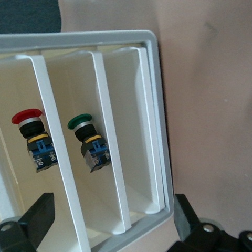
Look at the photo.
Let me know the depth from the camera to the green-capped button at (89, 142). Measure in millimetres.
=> 275 millimetres.
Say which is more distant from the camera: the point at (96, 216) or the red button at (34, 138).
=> The point at (96, 216).
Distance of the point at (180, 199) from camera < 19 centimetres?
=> Yep.
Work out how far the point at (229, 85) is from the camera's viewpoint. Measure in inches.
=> 8.1 inches.
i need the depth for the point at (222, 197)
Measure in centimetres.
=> 24.4 centimetres.
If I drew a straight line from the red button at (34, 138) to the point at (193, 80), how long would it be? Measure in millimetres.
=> 210 millimetres.
